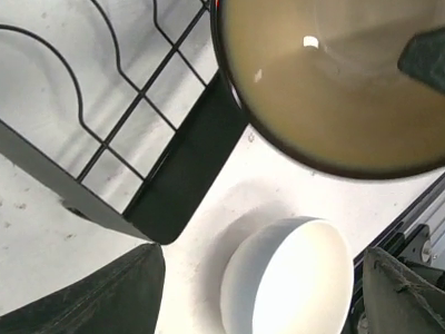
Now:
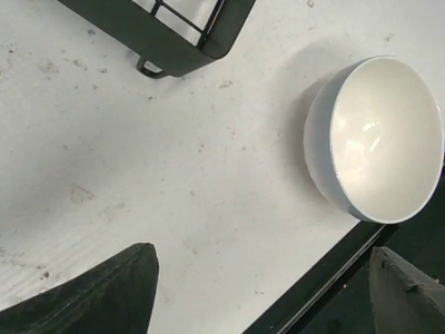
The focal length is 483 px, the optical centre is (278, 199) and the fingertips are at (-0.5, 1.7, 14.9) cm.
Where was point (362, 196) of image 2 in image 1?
out of view
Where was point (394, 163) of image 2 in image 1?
[302, 308]
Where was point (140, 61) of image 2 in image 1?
[66, 202]
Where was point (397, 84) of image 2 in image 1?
[325, 247]
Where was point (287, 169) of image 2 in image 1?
[197, 306]
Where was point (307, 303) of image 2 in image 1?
out of view
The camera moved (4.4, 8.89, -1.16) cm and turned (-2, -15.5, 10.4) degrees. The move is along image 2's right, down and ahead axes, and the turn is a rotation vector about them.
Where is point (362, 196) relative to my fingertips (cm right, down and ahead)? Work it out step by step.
Match in image 1: out of view, so can't triangulate
Depth by eye ≈ 37.9 cm
Right of the camera = (x − centre x) × depth ÷ focal length = (362 − 278) × 37.9 ÷ 483 = 6.6 cm
Down from the camera = (y − centre y) × depth ÷ focal length = (196 − 199) × 37.9 ÷ 483 = -0.2 cm
From the fingertips = (right, down, depth) − fingertips = (6.6, -0.2, 37.9) − (-0.5, 1.7, 14.9) = (7.1, -1.9, 23.0) cm
Between the fingers? no
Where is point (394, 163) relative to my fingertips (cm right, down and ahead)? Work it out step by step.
Match in image 1: (302, 308)
Lens distortion: small
Corrected for the turn = (302, 308) rotated by (2, 15.5, -10.4) degrees = (456, 277)
Parallax in y = 277 − 163 = 114 px
Pixels from centre = 277 − 199 = 78 px
Depth = (focal length × move down − pixels from centre × move ahead) ÷ parallax = (483 × 8.89 − 78 × (-1.16)) ÷ 114 = (4293.87 − (-90.48)) ÷ 114 = 4384.35 ÷ 114 = 38.5 cm
Right of the camera = (x − centre x) × depth ÷ focal length = (394 − 278) × 38.5 ÷ 483 = 9.2 cm
Down from the camera = (y − centre y) × depth ÷ focal length = (163 − 199) × 38.5 ÷ 483 = -2.9 cm
From the fingertips = (right, down, depth) − fingertips = (9.2, -2.9, 38.5) − (-0.5, 1.7, 14.9) = (9.7, -4.6, 23.6) cm
Between the fingers? no
